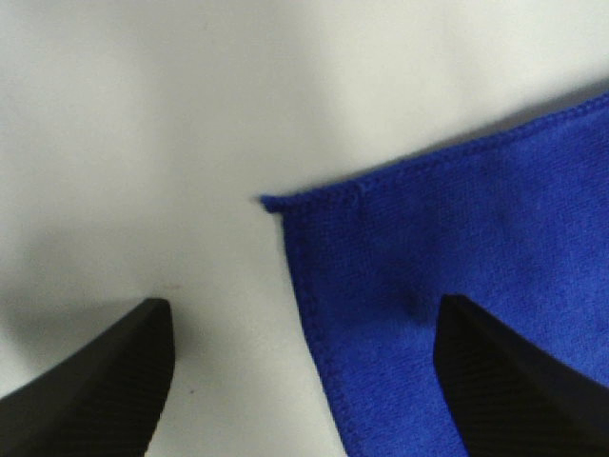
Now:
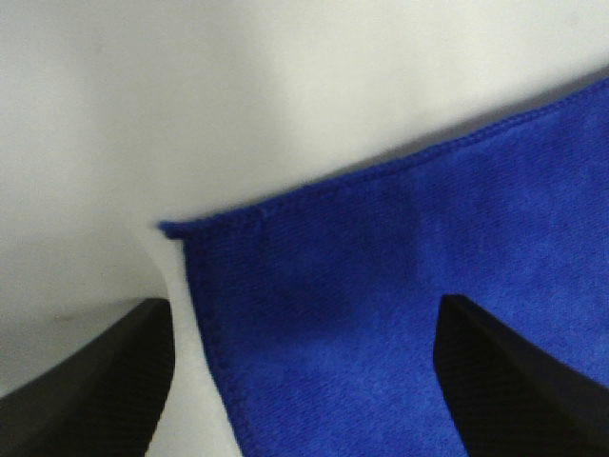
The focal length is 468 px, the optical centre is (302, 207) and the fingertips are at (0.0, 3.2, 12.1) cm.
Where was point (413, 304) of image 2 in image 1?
[511, 285]
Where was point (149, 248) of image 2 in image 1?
[245, 223]
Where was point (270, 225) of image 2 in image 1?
[368, 200]
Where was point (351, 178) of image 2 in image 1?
[450, 153]
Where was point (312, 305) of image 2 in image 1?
[409, 281]
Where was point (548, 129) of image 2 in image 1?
out of view
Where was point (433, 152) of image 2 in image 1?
[539, 125]
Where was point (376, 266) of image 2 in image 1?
[473, 244]
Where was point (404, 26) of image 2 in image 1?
out of view
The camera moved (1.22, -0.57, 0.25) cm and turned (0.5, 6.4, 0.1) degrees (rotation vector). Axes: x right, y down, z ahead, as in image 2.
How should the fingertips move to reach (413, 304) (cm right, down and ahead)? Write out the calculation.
In image 1: (511, 285)
Lens distortion: small
Corrected for the turn = (511, 285) rotated by (-0.5, -6.4, -0.1) degrees = (451, 286)
Shift in x = 451 − 413 = 38 px
Pixels from centre = 451 − 302 = 149 px
Depth = (focal length × move right − pixels from centre × move ahead) / shift = (468 × 1.22 − 149 × 0.25) / 38 = (570.96 − 37.25) / 38 = 533.71 / 38 = 14.0 cm
Right of the camera = (x − centre x) × depth / focal length = (413 − 302) × 14.0 / 468 = 3.3 cm
Down from the camera = (y − centre y) × depth / focal length = (304 − 207) × 14.0 / 468 = 2.9 cm
From the fingertips = (right, down, depth) − fingertips = (3.3, 2.9, 14.0) − (0.0, 3.2, 12.1) = (3.3, -0.3, 1.9) cm
Would the fingertips close on that exact spot? no
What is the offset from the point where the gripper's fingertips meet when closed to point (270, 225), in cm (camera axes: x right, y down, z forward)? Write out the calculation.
In image 1: (368, 200)
Lens distortion: small
Corrected for the turn = (368, 200) rotated by (-0.5, -6.4, -0.1) degrees = (315, 204)
Shift in x = 315 − 270 = 45 px
Pixels from centre = 315 − 302 = 13 px
Depth = (focal length × move right − pixels from centre × move ahead) / shift = (468 × 1.22 − 13 × 0.25) / 45 = (570.96 − 3.25) / 45 = 567.71 / 45 = 12.6 cm
Right of the camera = (x − centre x) × depth / focal length = (270 − 302) × 12.6 / 468 = -0.9 cm
Down from the camera = (y − centre y) × depth / focal length = (225 − 207) × 12.6 / 468 = 0.5 cm
From the fingertips = (right, down, depth) − fingertips = (-0.9, 0.5, 12.6) − (0.0, 3.2, 12.1) = (-0.9, -2.7, 0.5) cm
Would the fingertips close on that exact spot? no
